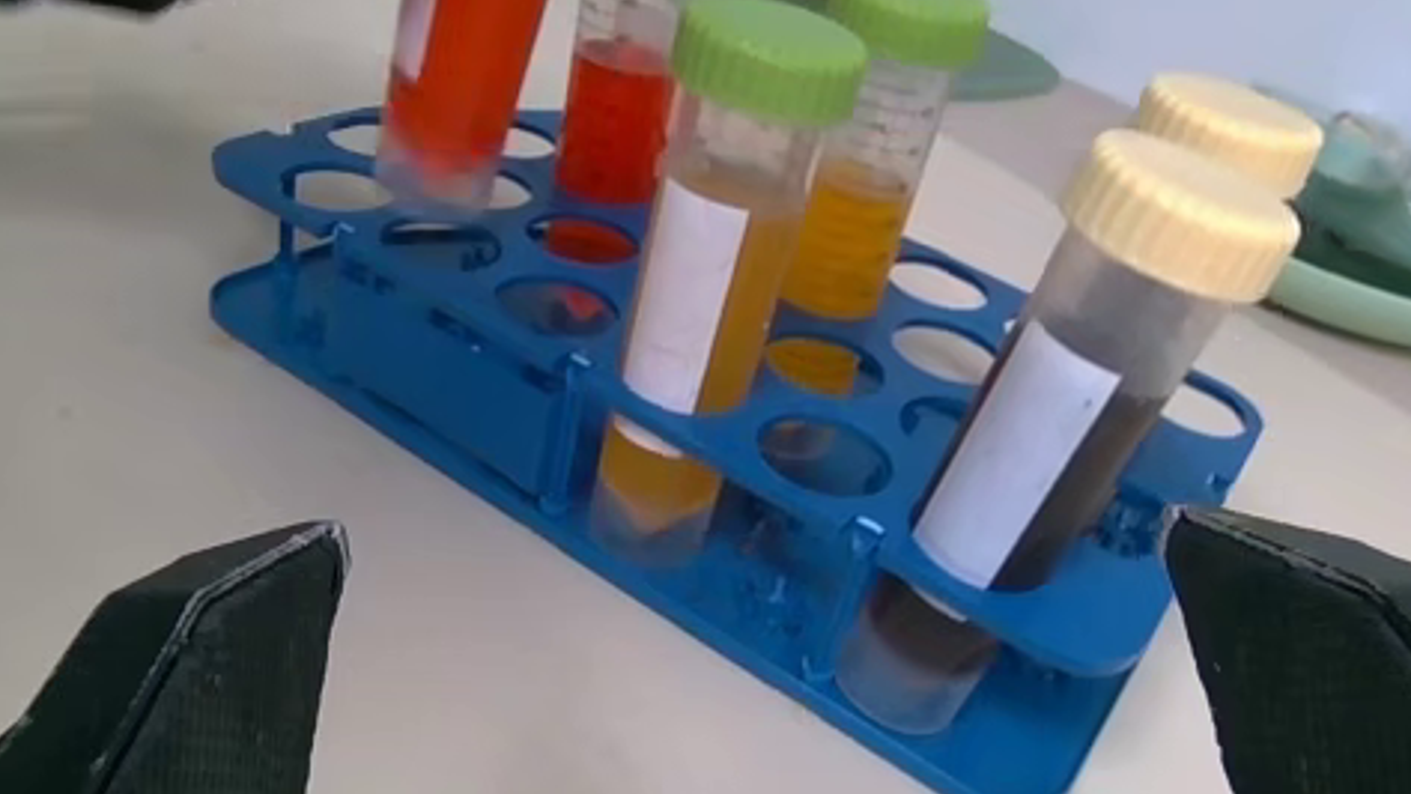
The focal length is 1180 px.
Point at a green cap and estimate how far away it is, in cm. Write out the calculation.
Position in the image: (765, 58)
Edges: (678, 32), (861, 85)
Size in the image = sqrt((861 - 678)^2 + (85 - 32)^2) = 191 px
Actual size ≈ 3.4 cm
Depth = focal length * actual size / size in the image = 1180 * 3.4 / 191 = 21.0 cm
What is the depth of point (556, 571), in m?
0.27
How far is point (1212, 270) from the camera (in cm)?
18.0
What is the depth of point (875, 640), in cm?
23.8
